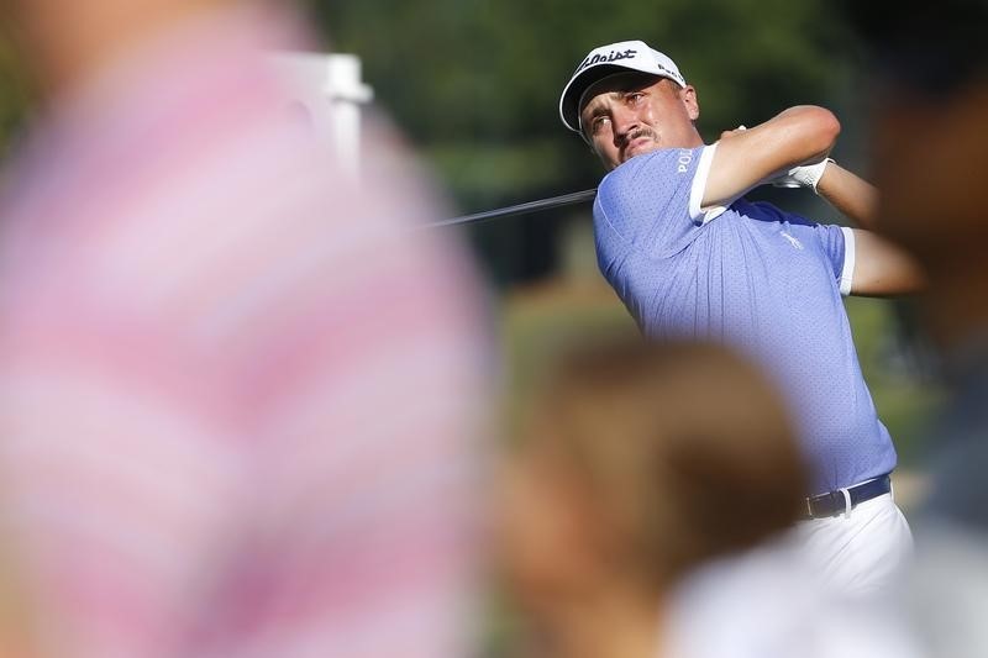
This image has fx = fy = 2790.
Would a ruler show the short sleeve near x=655, y=199 as wider than 0.2 feet? Yes or no?
Answer: Yes.
Please tell me how long the blue polo shirt near x=745, y=298 is. Answer in feet. No need to be exact. Tell me briefly.
Answer: Estimated 2 feet.
Roughly how far is the white trousers near x=858, y=548 from the short sleeve near x=655, y=199 in the actual scene? Answer in feet. No need to be exact. Tell me briefly.
Answer: 2 feet or so.
